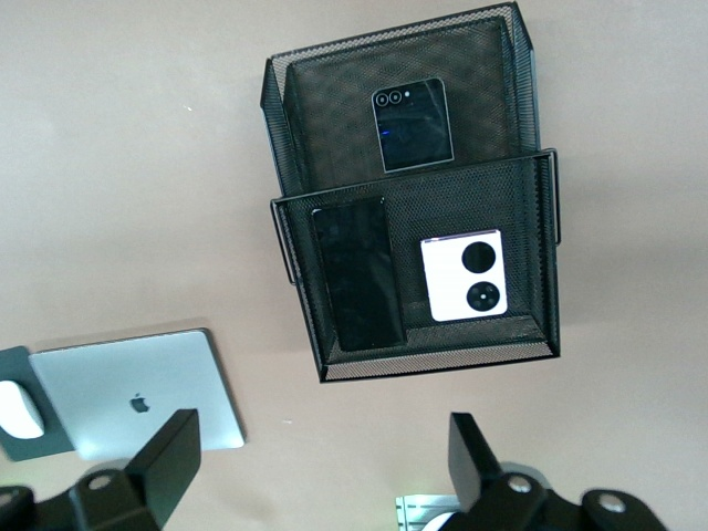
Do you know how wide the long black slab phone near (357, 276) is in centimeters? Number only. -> 7.2
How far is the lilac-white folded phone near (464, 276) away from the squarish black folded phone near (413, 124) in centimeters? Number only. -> 15.9
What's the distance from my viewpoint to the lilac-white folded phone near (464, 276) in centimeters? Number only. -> 41.1
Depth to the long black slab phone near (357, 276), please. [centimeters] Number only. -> 43.8
